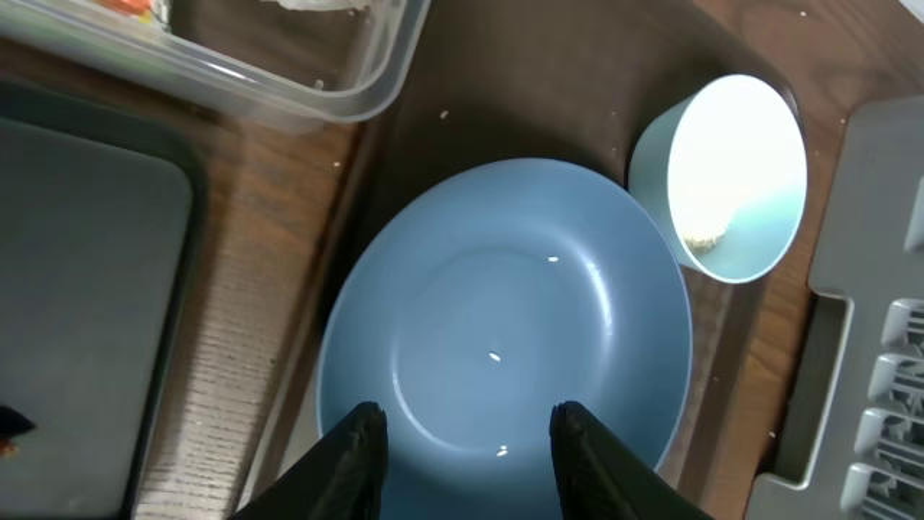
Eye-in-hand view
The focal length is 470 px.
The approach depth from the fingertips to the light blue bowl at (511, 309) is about 158 mm.
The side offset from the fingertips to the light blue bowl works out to 27 mm right.
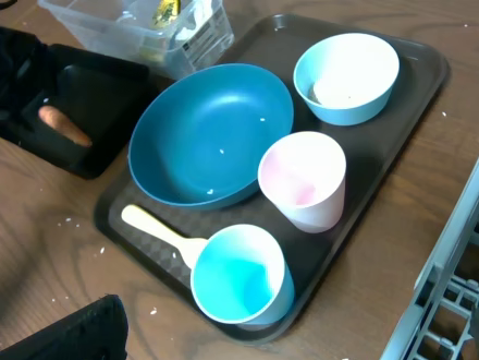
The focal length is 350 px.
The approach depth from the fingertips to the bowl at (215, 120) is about 391 mm.
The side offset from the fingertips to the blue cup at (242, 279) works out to 49 mm left.
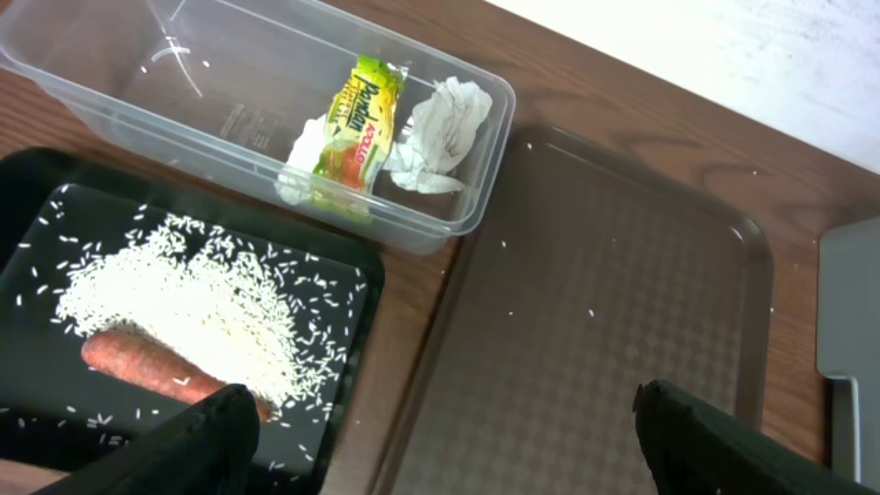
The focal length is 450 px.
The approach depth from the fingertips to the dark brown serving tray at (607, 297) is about 275 mm.
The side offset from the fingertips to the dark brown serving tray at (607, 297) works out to 149 mm right.
